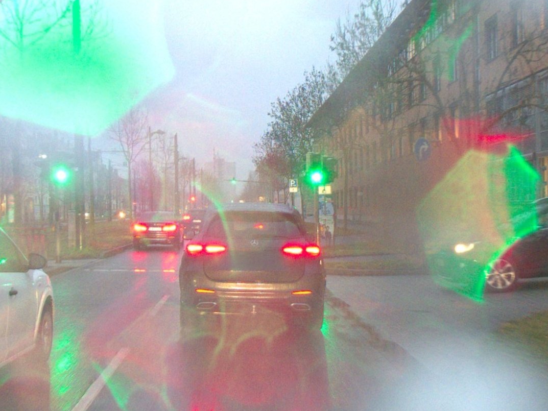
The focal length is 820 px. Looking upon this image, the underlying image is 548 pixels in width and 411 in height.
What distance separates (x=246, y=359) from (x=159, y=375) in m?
1.02

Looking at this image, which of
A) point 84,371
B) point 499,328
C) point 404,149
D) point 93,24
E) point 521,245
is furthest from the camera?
point 93,24

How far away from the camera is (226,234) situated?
9.66 meters

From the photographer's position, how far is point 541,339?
8.49 meters

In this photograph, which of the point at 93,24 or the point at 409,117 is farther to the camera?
the point at 93,24

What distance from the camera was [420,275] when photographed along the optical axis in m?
19.5

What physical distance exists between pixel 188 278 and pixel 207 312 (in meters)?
0.44

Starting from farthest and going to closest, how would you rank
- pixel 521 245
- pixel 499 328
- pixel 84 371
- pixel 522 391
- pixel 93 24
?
pixel 93 24 > pixel 521 245 > pixel 499 328 > pixel 84 371 > pixel 522 391

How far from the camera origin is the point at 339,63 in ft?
70.8

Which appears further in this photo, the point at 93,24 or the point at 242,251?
the point at 93,24

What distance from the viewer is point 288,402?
31.0ft

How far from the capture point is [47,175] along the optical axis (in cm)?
2421

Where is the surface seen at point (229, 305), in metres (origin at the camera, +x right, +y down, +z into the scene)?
(-0.52, 1.11, 9.58)

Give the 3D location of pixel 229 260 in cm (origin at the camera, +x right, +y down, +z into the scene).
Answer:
(-53, 61, 966)

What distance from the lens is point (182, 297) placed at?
9548 millimetres

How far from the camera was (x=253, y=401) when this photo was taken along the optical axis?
31.0 feet

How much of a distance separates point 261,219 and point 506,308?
14.4ft

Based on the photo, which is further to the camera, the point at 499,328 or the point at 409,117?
the point at 409,117

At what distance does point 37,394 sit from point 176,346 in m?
2.79

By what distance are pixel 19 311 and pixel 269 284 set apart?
345cm

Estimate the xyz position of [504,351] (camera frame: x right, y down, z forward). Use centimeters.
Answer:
(220, 132, 793)

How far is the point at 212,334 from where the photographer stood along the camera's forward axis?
31.3ft

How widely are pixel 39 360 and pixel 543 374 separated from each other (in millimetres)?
4540
